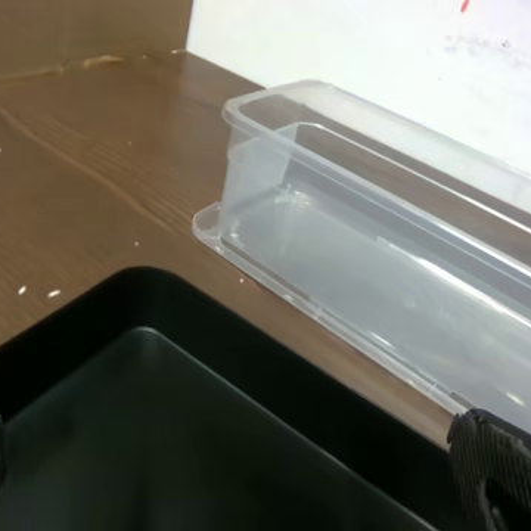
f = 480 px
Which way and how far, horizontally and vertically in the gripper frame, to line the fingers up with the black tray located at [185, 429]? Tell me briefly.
Move the gripper 2.1 cm left and 10.6 cm down.

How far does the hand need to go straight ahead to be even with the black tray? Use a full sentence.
Only counting the approach direction, the black tray is forward of the fingertip plane by 10.8 cm.

